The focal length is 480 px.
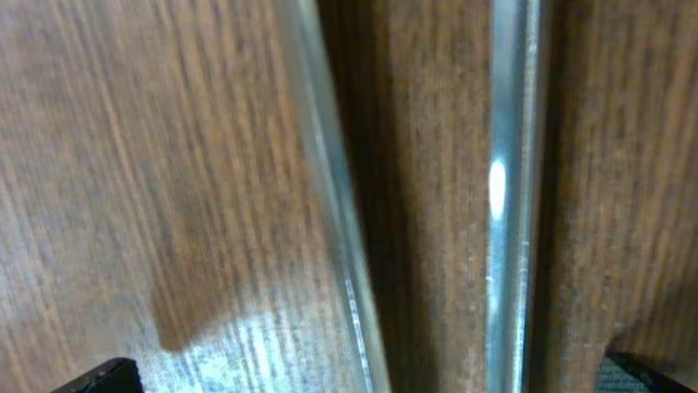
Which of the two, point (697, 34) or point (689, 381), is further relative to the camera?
point (689, 381)

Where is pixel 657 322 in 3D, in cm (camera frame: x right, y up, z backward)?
(5.9, -2.4, -8.7)

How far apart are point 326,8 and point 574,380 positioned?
0.09 m

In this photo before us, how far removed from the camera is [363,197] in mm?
87

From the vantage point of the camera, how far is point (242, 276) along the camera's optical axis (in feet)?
0.31

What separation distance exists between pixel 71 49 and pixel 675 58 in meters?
0.10

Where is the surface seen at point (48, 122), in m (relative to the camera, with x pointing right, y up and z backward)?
(-0.054, 0.013, -0.089)

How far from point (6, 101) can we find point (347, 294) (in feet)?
0.23

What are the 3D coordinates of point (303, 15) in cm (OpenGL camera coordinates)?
(-0.7, 2.8, -7.6)

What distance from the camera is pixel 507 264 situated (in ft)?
0.28

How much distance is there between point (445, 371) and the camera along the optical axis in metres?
0.10

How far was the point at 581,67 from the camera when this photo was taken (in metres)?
0.07

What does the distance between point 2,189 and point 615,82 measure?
0.11m

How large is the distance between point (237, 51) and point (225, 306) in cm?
5.0

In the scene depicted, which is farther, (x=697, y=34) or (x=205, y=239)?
(x=205, y=239)

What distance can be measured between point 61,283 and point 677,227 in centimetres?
12.0

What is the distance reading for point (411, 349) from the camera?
0.317 ft

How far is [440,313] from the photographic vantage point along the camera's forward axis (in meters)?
0.09

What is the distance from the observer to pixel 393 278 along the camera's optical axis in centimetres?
9.1

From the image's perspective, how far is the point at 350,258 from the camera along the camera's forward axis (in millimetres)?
90
